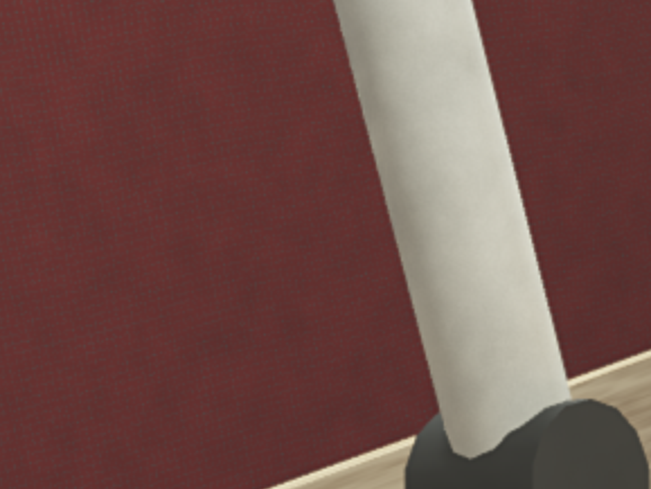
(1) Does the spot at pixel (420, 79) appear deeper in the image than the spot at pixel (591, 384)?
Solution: nope
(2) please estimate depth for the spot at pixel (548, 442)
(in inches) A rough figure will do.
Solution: 38 in
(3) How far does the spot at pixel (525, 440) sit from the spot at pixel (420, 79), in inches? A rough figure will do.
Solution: 5 in
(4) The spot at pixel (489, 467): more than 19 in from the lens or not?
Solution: yep
